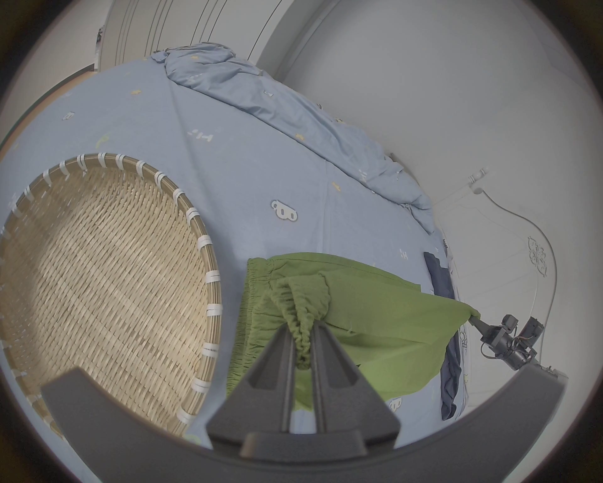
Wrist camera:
Q: How far is pixel 204,125 located from pixel 178,175? Give it in cm. Number only.
A: 15.8
Q: i need the depth for pixel 339,164
Give it in cm. Number only.
A: 46.4
Q: I need to know: is pixel 204,125 over 50 centimetres from the camera?
A: Nope.
Q: Estimate the camera's range to pixel 212,108. Give it in cm. Number only.
A: 29.7
Q: How far from the camera would you say pixel 309,196 is? Give it in cm. Number only.
A: 32.8
Q: Give me the range from the camera to pixel 178,175. Give it in cm. Number only.
A: 19.5
